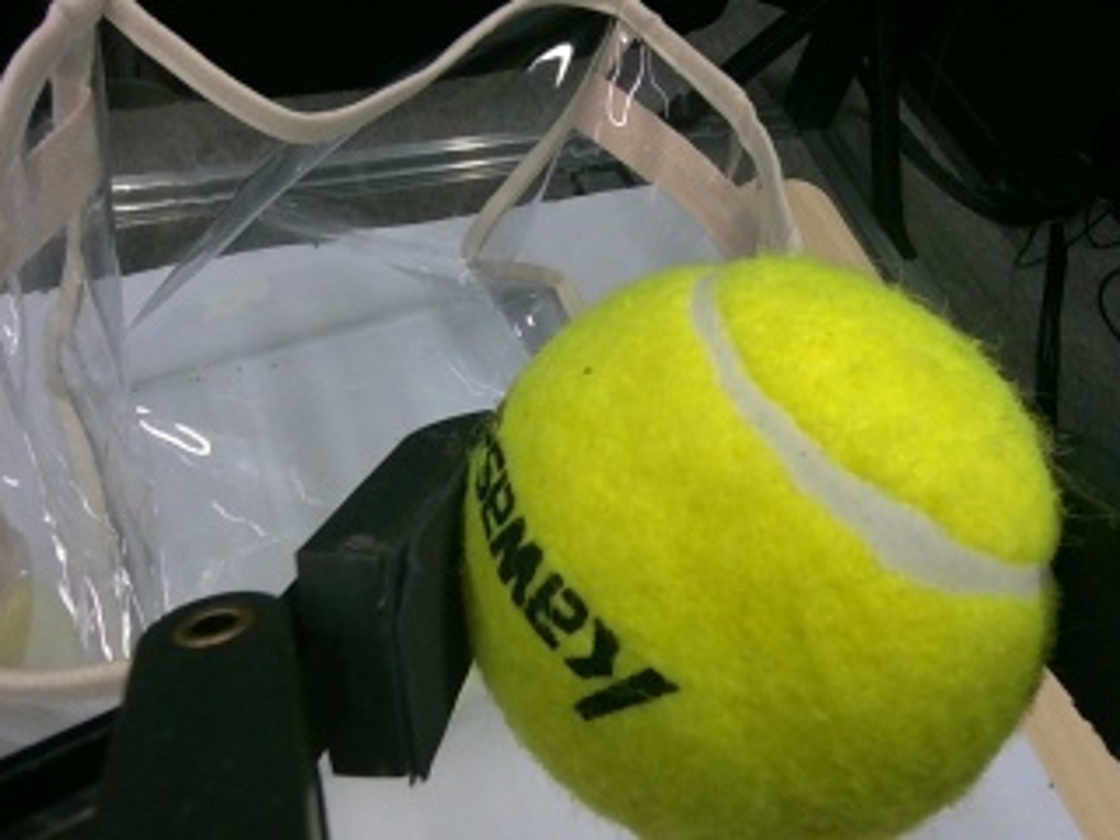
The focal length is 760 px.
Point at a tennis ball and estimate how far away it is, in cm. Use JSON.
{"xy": [764, 509], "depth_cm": 6.3}
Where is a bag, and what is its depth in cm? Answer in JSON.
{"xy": [218, 323], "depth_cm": 37.4}
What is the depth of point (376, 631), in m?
0.067
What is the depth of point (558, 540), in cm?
7.0
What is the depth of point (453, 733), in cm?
31.8
